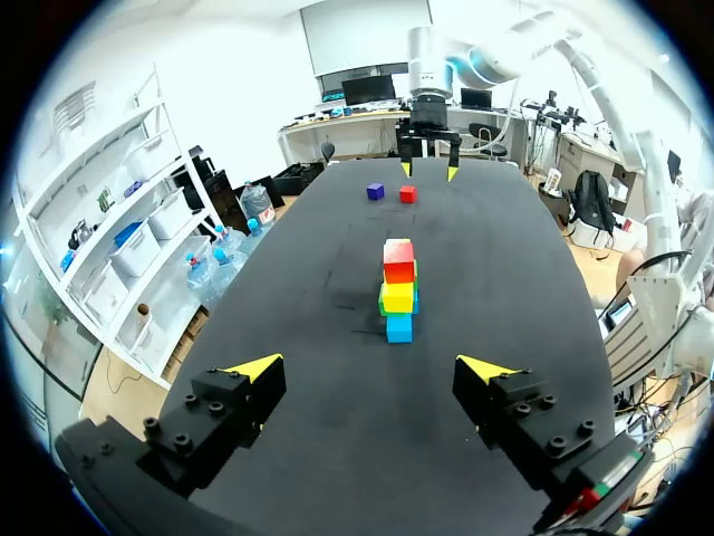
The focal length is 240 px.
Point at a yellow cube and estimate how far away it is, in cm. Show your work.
Pixel: (397, 295)
Endpoints: (383, 298), (413, 298)
Size in the image = 413 - 383 = 30 px
True size ≈ 3.1 cm
Distance from the camera = focal length × true size / size in the image = 240 × 3.1 / 30 = 24.8 cm
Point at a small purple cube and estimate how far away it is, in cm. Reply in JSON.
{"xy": [375, 190], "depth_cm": 54.0}
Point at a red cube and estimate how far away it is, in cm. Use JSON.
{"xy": [407, 192], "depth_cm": 50.8}
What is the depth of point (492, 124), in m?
2.14
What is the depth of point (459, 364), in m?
0.10
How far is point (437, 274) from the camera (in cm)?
36.3
